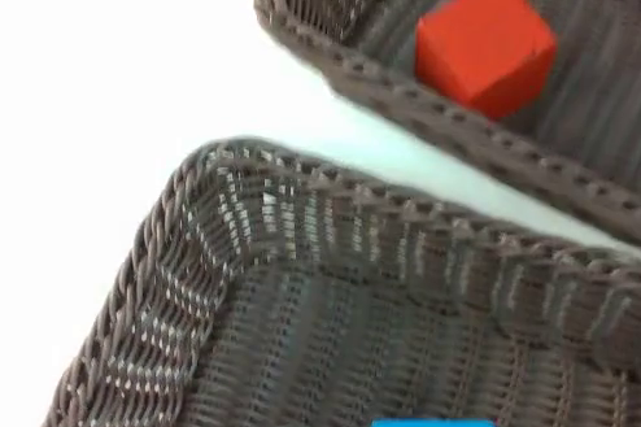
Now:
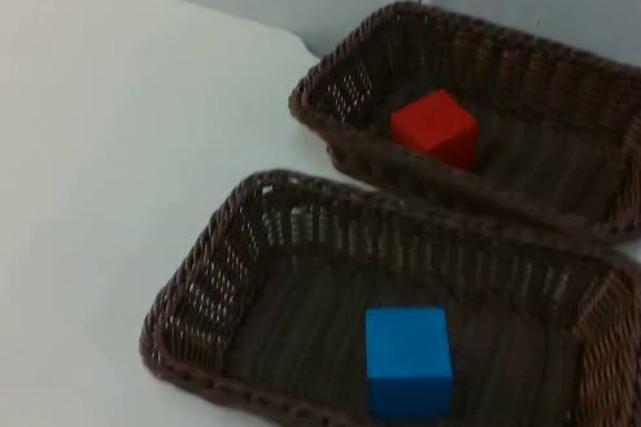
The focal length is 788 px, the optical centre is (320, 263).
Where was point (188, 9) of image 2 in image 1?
out of view
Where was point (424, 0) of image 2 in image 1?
out of view
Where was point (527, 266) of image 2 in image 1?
[620, 314]
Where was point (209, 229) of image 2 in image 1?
[133, 257]
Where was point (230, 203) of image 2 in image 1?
[165, 204]
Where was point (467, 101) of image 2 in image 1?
out of view
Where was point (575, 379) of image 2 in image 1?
out of view
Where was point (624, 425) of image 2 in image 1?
out of view
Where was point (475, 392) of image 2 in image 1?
out of view
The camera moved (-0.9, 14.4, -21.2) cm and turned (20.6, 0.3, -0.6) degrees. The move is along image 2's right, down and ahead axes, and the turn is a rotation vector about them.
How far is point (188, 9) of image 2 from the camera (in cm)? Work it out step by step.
In image 1: out of view, so can't triangulate
Depth ≈ 84.6 cm
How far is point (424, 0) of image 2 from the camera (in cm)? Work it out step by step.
In image 1: out of view, so can't triangulate
Depth ≈ 71.1 cm
